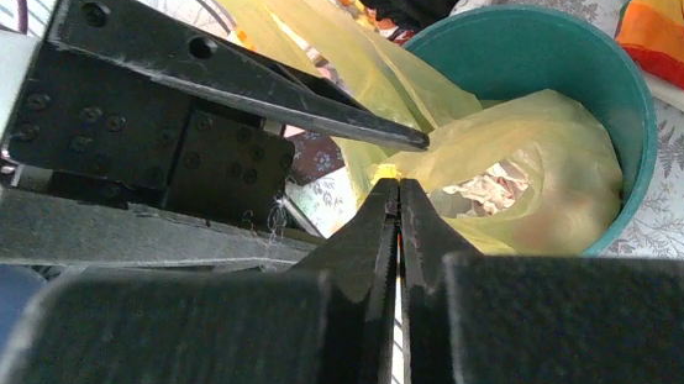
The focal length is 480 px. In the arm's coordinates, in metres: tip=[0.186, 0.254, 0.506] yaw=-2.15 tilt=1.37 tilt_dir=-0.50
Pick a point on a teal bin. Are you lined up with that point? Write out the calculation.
Teal bin: pixel (624, 89)
Where the gripper would land if lowered straight down: (555, 321)
Offset right in the picture ~ 0.101 m
Offset up in the picture ~ 0.149 m
Picture right, in the arm's axes = (cos(yaw), sin(yaw)) = (cos(-2.15), sin(-2.15)) = (-0.547, -0.837)
Picture up, in the arm's axes = (-sin(yaw), cos(yaw)) = (0.837, -0.547)
Move = offset right * picture right + offset up * picture up = 0.101 * (-0.547, -0.837) + 0.149 * (0.837, -0.547) = (0.069, -0.166) m
New position = tip + move = (0.186, 0.254) + (0.069, -0.166) = (0.255, 0.088) m
Length of the move = sqrt(0.069**2 + (-0.166)**2) = 0.180 m
Lined up (within 0.02 m)? 0.180 >= 0.02, so no
